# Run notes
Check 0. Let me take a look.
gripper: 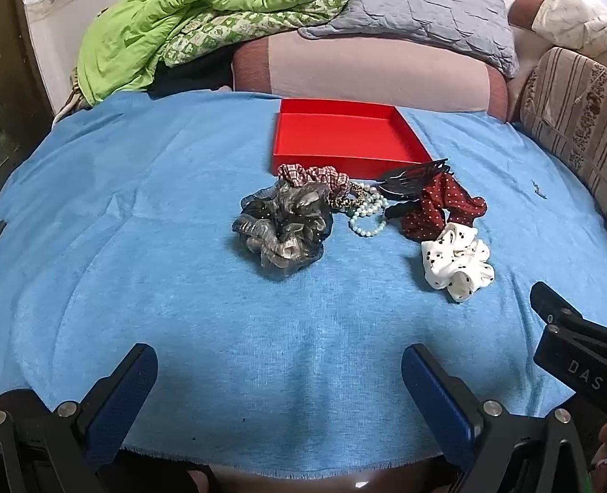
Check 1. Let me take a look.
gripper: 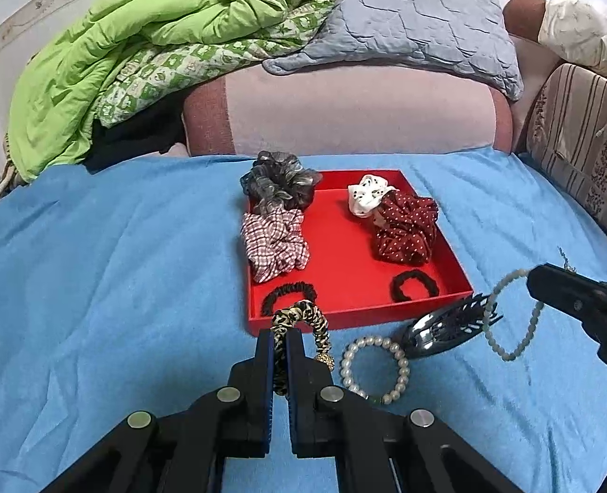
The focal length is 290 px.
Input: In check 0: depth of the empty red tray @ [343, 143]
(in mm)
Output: 469 millimeters
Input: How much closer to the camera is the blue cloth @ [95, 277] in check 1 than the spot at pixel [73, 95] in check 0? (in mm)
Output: 293 millimeters
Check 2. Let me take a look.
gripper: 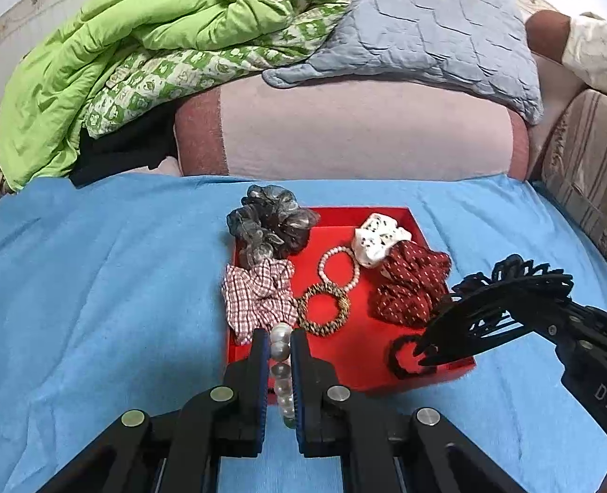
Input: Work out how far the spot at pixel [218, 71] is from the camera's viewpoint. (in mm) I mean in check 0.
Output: 665 millimeters
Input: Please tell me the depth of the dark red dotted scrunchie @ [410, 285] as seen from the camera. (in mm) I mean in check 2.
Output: 286 millimeters
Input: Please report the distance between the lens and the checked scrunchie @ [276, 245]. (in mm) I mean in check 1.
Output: 309 millimeters
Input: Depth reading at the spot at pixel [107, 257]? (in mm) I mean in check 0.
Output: 276 millimeters
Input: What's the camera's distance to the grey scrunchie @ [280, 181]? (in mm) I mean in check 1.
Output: 363 millimeters
